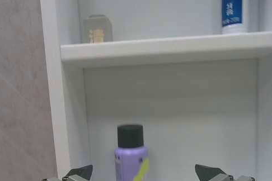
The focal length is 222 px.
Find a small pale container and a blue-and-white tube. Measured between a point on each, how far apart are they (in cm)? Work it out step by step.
Small pale container: at (97, 28), depth ≈ 27.5 cm
Blue-and-white tube: at (232, 7), depth ≈ 28.7 cm
Offset across the image ≈ 17.7 cm
Depth offset = 28.7 - 27.5 = 1.2 cm
Straight-line distance = sqrt(offset across the image^2 + depth offset^2) = sqrt(17.7^2 + 1.2^2) = 17.7 cm
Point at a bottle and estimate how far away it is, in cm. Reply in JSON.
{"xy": [131, 156], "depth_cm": 27.2}
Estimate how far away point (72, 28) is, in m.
0.29
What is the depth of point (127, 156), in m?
0.27
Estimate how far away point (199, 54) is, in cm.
26.2
